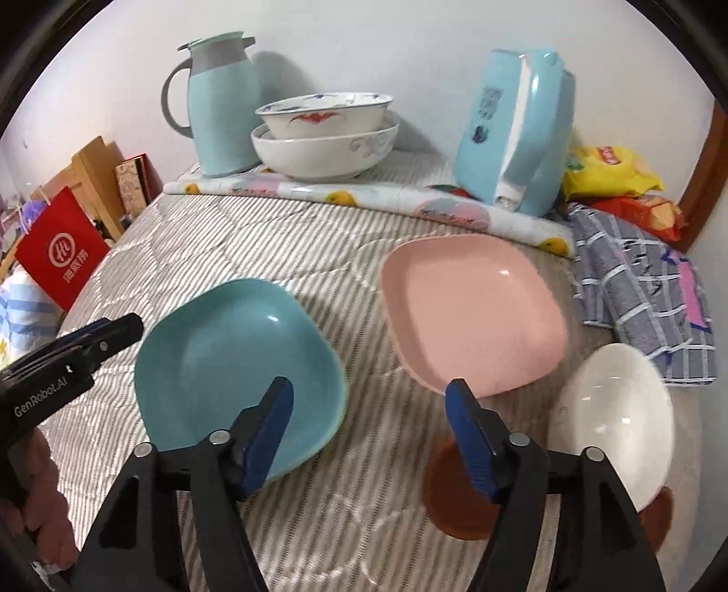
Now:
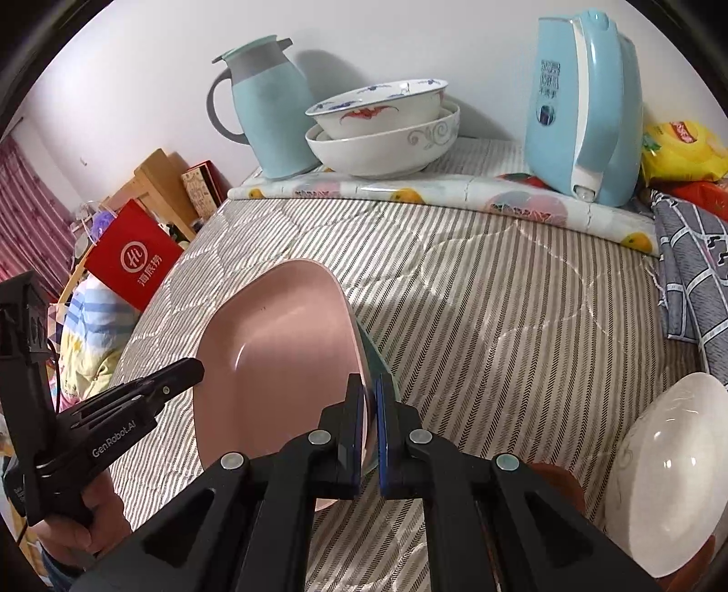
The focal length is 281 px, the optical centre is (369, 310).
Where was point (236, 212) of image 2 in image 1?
[170, 206]
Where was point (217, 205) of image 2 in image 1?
[147, 201]
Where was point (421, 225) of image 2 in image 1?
[353, 225]
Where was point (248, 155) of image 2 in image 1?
[187, 151]
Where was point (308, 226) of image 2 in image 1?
[243, 222]
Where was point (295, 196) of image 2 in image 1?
[231, 193]
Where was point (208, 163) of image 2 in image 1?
[144, 156]
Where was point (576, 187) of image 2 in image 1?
[499, 198]
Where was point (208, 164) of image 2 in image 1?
[143, 158]
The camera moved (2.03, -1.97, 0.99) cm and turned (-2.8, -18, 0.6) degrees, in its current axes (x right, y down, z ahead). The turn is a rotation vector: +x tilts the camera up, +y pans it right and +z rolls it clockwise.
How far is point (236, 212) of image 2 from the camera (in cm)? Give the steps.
Same point in image 1: (170, 206)
Lens distortion: too large to triangulate
Depth ≈ 39.9 cm
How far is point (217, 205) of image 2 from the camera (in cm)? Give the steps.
Same point in image 1: (147, 201)
Lens distortion: too large to triangulate
Depth ≈ 70.0 cm
